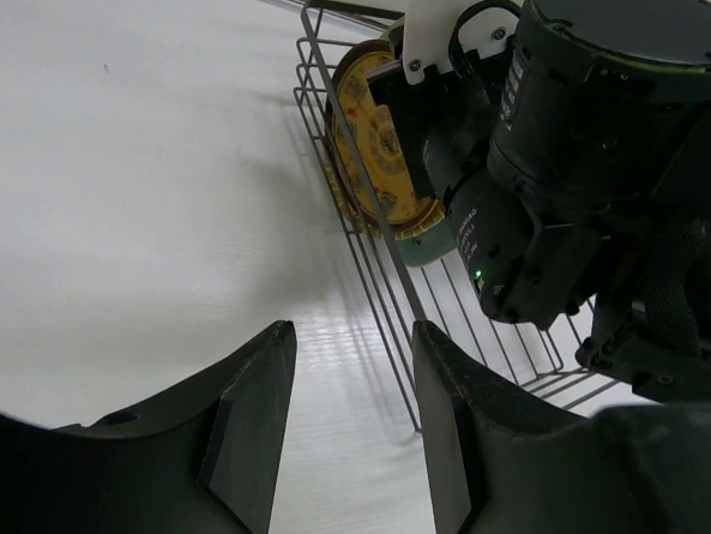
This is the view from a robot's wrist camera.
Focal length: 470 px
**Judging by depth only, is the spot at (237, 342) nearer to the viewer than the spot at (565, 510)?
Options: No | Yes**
No

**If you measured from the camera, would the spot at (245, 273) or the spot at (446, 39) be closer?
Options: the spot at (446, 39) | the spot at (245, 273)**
the spot at (446, 39)

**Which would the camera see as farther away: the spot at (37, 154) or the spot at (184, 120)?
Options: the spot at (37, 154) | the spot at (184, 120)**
the spot at (184, 120)

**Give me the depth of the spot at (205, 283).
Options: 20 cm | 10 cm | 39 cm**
39 cm

